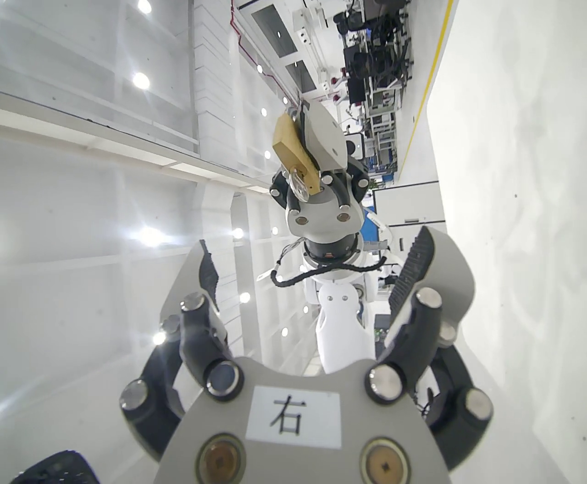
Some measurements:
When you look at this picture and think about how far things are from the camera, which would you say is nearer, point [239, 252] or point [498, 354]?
point [498, 354]

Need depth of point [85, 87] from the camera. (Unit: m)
2.74 metres

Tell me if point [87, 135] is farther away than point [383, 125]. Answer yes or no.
no

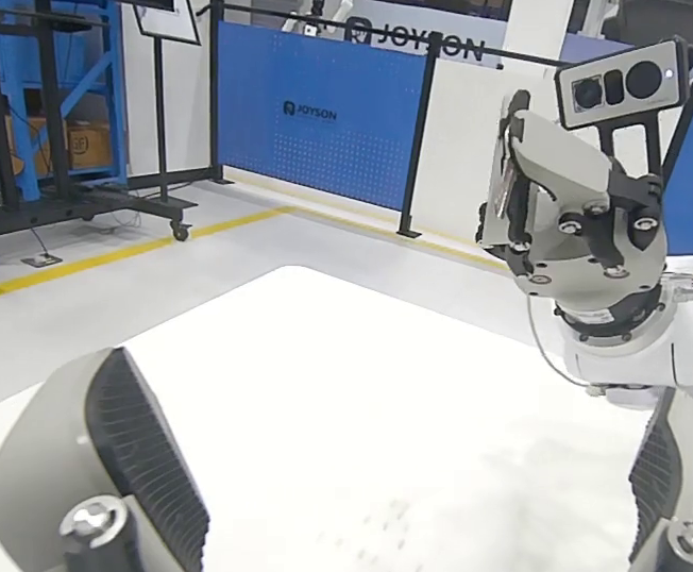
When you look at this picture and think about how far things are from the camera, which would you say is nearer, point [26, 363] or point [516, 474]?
point [516, 474]

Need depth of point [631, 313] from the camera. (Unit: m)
0.27 metres

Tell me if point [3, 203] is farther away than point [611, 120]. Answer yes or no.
yes

